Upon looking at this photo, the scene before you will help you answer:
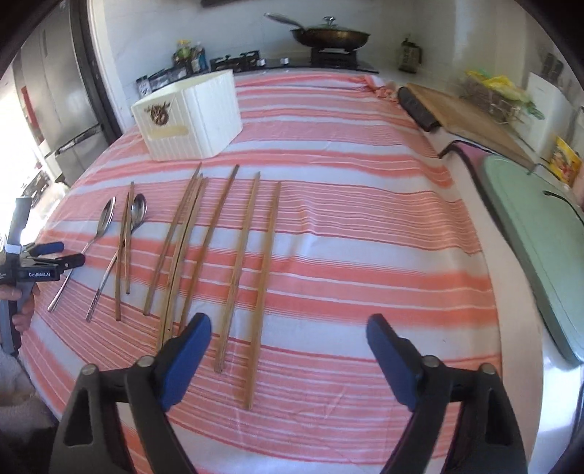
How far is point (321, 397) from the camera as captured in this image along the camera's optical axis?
128mm

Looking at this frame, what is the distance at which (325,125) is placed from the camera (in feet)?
1.15

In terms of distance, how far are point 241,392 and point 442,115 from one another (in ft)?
1.42

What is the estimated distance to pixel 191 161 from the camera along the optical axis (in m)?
0.32

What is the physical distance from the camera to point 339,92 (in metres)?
0.49

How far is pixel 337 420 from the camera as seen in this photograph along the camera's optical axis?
11.7 centimetres

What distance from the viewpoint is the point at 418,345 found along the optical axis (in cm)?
14.0

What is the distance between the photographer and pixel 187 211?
241 millimetres

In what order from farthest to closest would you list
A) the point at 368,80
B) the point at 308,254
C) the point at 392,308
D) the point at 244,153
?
the point at 368,80 → the point at 244,153 → the point at 308,254 → the point at 392,308

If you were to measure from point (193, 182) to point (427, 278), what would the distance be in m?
0.30

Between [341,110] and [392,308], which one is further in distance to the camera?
[341,110]

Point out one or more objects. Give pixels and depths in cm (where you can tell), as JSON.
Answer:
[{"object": "green board", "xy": [540, 233]}, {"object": "white box", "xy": [190, 113], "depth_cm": 24.8}, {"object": "fridge", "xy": [47, 91]}, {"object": "wok", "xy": [328, 35]}, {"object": "wooden cutting board", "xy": [464, 113]}, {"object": "spoons", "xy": [106, 218], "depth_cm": 24.4}]

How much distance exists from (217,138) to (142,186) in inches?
5.74

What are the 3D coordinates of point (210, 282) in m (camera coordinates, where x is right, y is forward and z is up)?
(-0.069, 0.190, -0.027)

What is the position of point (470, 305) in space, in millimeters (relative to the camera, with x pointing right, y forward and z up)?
(159, 144, -47)

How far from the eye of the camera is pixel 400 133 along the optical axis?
12.62 inches

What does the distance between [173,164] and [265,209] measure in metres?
0.21

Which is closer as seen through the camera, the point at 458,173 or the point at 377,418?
the point at 377,418
